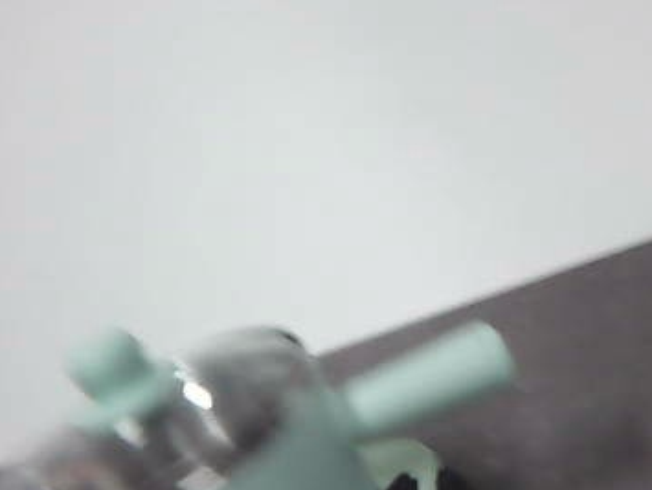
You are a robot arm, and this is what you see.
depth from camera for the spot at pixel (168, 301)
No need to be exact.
86 cm.

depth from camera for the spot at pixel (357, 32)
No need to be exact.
72 cm.

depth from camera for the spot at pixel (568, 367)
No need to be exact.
56 cm.

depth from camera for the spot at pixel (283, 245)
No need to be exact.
80 cm.

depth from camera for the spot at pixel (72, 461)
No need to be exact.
35 cm.

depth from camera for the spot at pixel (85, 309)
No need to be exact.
88 cm.

